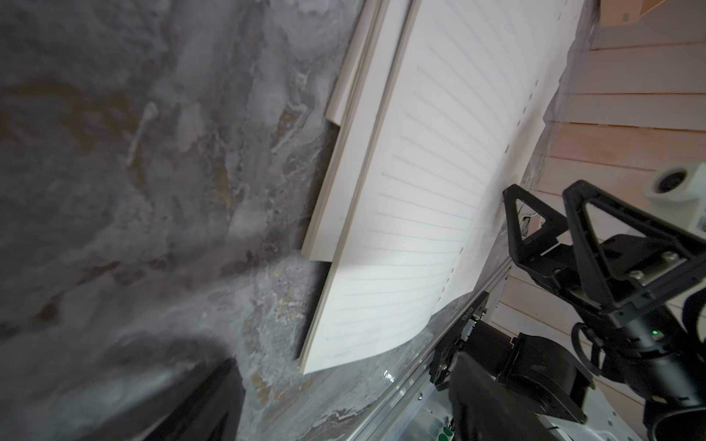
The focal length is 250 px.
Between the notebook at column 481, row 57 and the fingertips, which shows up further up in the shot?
the notebook at column 481, row 57
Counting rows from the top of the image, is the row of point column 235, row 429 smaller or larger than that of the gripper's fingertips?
larger
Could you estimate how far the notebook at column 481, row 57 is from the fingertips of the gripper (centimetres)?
14.8 centimetres
